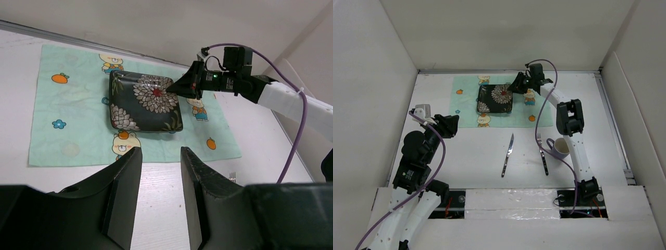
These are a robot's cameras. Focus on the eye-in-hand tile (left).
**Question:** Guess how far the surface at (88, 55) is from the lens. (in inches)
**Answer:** About 23.4 inches

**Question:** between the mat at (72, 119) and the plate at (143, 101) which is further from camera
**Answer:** The plate

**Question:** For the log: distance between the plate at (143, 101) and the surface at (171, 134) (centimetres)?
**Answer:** About 11.8 centimetres

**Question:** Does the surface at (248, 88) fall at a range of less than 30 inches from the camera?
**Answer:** Yes

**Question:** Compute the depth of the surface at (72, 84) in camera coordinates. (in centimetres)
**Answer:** About 51.2 centimetres

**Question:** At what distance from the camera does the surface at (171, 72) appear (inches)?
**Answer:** About 28.3 inches

